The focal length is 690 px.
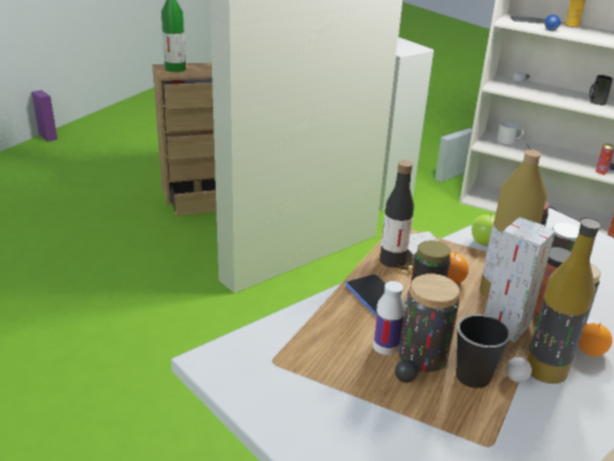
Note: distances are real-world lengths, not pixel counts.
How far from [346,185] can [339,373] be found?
164.6 cm

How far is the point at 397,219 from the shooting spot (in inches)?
55.66

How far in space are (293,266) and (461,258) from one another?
1416 millimetres

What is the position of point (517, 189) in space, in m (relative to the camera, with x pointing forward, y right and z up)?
(1.264, 0.390, 0.077)

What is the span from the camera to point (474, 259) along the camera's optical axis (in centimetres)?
151.5

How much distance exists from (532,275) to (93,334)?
1.650 metres

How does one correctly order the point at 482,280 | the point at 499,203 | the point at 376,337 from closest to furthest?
1. the point at 376,337
2. the point at 499,203
3. the point at 482,280

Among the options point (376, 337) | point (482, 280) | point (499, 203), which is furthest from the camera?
point (482, 280)

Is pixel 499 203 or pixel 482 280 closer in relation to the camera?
pixel 499 203

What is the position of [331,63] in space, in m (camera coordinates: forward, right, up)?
(2.446, 0.089, 0.580)

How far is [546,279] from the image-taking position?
1301mm

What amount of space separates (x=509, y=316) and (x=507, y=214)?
0.632 ft

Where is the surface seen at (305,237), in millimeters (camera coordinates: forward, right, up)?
(2740, -4, -29)

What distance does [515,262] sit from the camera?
3.949ft

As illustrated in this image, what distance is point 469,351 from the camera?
111.4 cm

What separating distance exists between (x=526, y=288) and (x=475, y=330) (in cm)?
12.5

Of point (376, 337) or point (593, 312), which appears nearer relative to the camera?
point (376, 337)

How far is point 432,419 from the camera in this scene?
1.089m

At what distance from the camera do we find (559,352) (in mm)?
1135

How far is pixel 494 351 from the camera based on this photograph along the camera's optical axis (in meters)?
1.101

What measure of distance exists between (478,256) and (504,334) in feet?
1.345

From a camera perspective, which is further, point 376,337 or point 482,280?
point 482,280

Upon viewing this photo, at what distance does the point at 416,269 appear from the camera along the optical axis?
1324 millimetres
